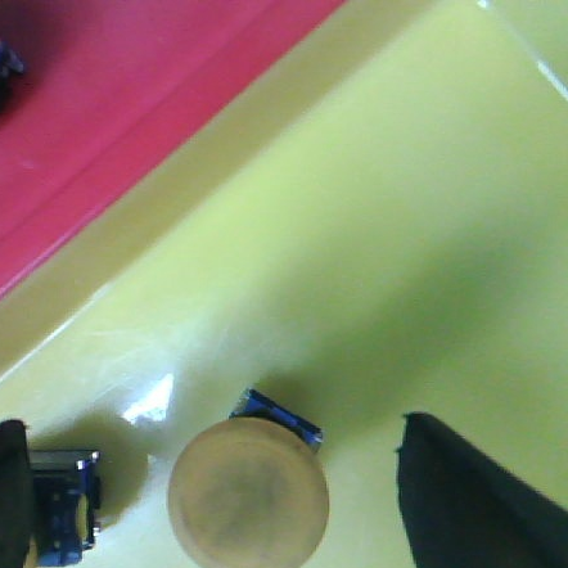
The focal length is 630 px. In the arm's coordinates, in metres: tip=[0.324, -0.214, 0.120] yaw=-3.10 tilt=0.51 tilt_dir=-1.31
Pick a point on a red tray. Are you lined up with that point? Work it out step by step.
Red tray: pixel (125, 77)
Spot straight below the gripper: (248, 446)
Gap right in the picture ≈ -0.048 m
Gap up in the picture ≈ 0.128 m
Picture right, in the arm's axes = (cos(yaw), sin(yaw)) = (cos(-3.10), sin(-3.10)) = (-0.999, -0.042)
Picture up, in the arm's axes = (-sin(yaw), cos(yaw)) = (0.042, -0.999)
Move = gap right × picture right + gap up × picture up = -0.048 × (-0.999, -0.042) + 0.128 × (0.042, -0.999) = (0.053, -0.126) m
New position = tip + move = (0.324, -0.214) + (0.053, -0.126) = (0.377, -0.340) m
Distance to move = √(0.053² + (-0.126)²) = 0.137 m
Lined up (within 0.02 m)? 0.137 ≥ 0.02, so no
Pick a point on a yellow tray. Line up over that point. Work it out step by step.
Yellow tray: pixel (388, 237)
Spot straight below the gripper: (248, 446)
Gap right in the picture ≈ 0.046 m
Gap up in the picture ≈ 0.065 m
Picture right, in the arm's axes = (cos(yaw), sin(yaw)) = (cos(-3.10), sin(-3.10)) = (-0.999, -0.042)
Picture up, in the arm's axes = (-sin(yaw), cos(yaw)) = (0.042, -0.999)
Move = gap right × picture right + gap up × picture up = 0.046 × (-0.999, -0.042) + 0.065 × (0.042, -0.999) = (-0.043, -0.067) m
New position = tip + move = (0.324, -0.214) + (-0.043, -0.067) = (0.281, -0.281) m
Distance to move = √((-0.043)² + (-0.067)²) = 0.080 m
Lined up before moving (within 0.02 m)? 0.080 ≥ 0.02, so no
